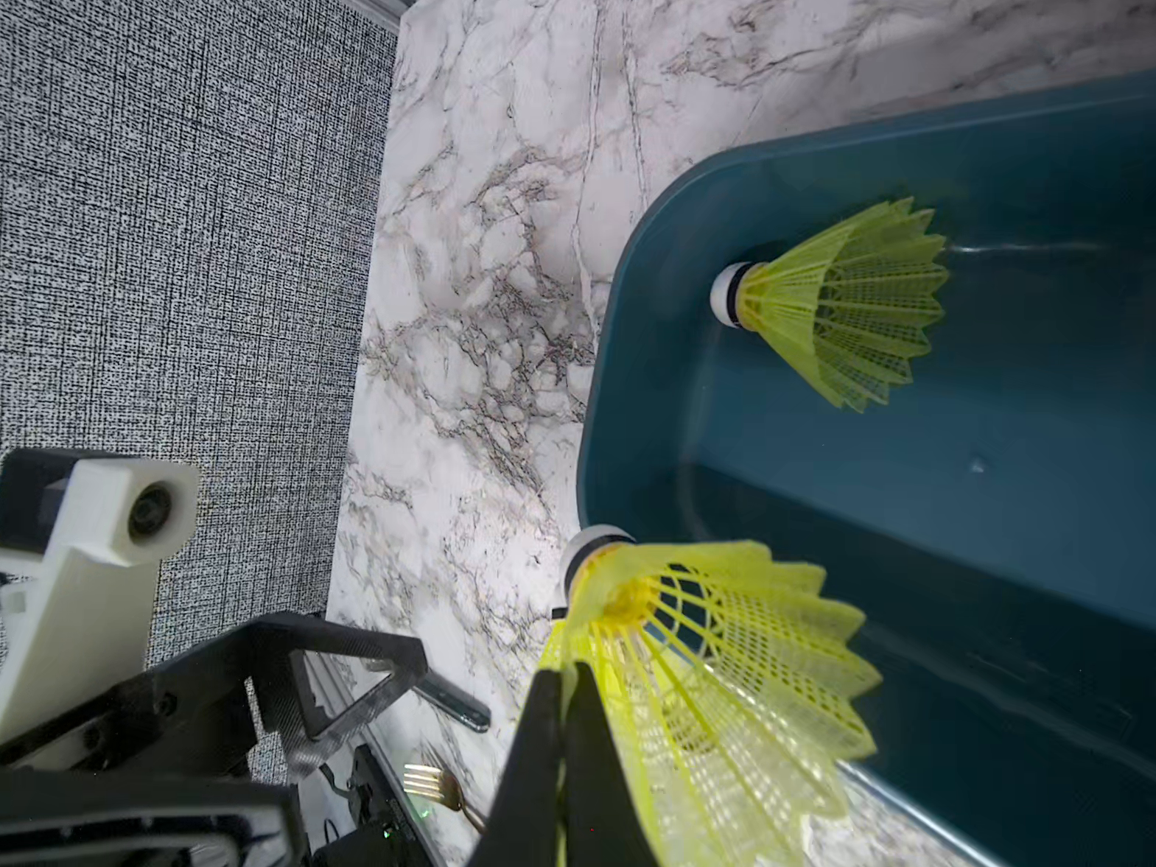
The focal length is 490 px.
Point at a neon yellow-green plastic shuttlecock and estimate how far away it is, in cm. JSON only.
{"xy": [840, 304], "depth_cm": 19.1}
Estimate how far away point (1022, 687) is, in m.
0.155
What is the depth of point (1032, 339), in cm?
15.7
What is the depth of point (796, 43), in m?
0.222
